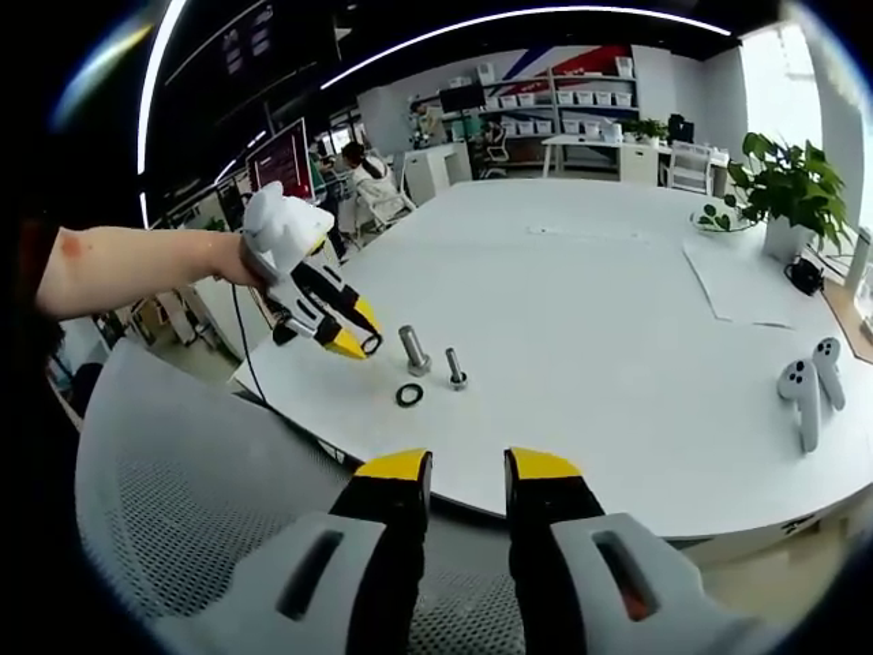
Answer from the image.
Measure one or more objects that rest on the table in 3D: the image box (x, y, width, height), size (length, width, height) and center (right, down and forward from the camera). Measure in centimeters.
1. silver metal bolt: [398, 325, 33, 52]; [2.4, 1.6, 6.7]; [-2.8, 3.3, 35.9] cm

